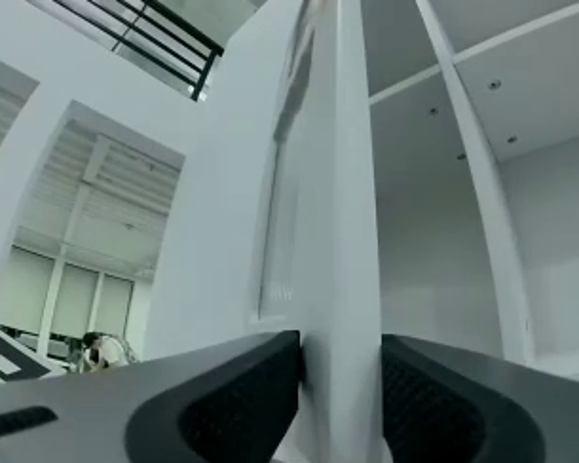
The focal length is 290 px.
Which one is farther, camera-wise: the surface at (464, 300) or the surface at (124, 133)? Use a full sentence. Answer: In this photo, of the surface at (464, 300) and the surface at (124, 133), the more distant one is the surface at (124, 133).
Next: the surface at (238, 185) or the surface at (439, 226), which is closer to the camera? Use a full sentence. Answer: When the surface at (238, 185) and the surface at (439, 226) are compared by distance to the camera, the closer is the surface at (439, 226).
Report the point-to-point distance between the surface at (541, 95) and the surface at (464, 300). I need it in meters. Use a full sentence. Answer: The distance from the surface at (541, 95) to the surface at (464, 300) is 0.313 meters.
depth of the surface at (526, 0)
I need it in meters. Use a full sentence. Answer: The depth at the surface at (526, 0) is 0.330 meters.
depth from camera for the surface at (541, 95)
I need it in meters. Use a full sentence. Answer: The range from the camera to the surface at (541, 95) is 0.248 meters.
What depth does the camera see the surface at (545, 90) at in meters? Use a full sentence. Answer: Looking through the camera, the surface at (545, 90) is about 0.239 meters away.
